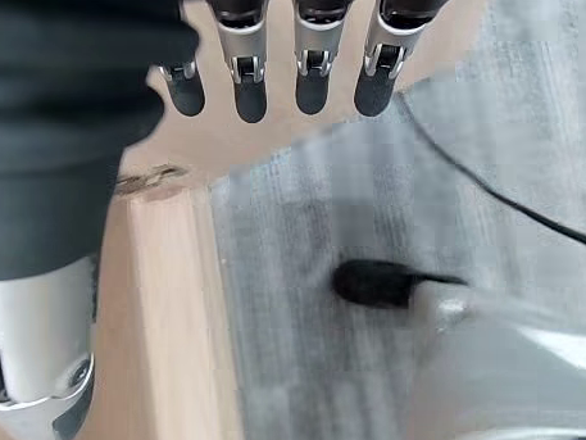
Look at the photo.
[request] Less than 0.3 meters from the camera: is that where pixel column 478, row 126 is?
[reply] no
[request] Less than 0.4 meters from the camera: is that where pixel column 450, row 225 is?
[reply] no
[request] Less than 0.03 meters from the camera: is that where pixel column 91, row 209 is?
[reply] no
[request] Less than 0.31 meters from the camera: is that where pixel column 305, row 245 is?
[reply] no
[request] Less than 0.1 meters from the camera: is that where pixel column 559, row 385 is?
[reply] no
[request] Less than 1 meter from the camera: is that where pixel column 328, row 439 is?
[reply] yes
